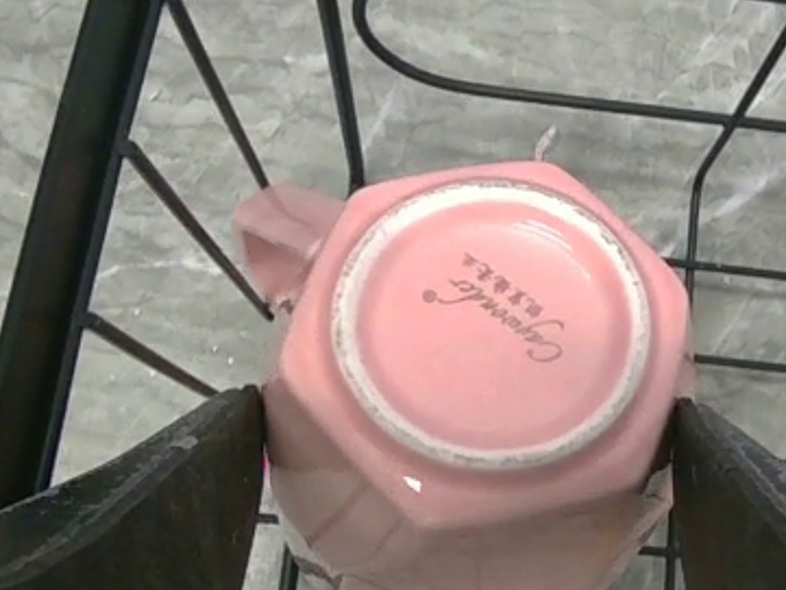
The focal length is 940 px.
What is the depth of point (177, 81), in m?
0.292
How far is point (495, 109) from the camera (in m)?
0.298
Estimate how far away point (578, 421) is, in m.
0.125
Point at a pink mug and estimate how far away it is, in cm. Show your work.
Position in the image: (482, 366)
Endpoints: (269, 442), (687, 384)
Size in the image = √((687 − 269)² + (442 − 384)²) = 422 px
Real size ≈ 6.1 cm
Depth = focal length × real size ÷ size in the image = 940 × 6.1 ÷ 422 = 13.6 cm
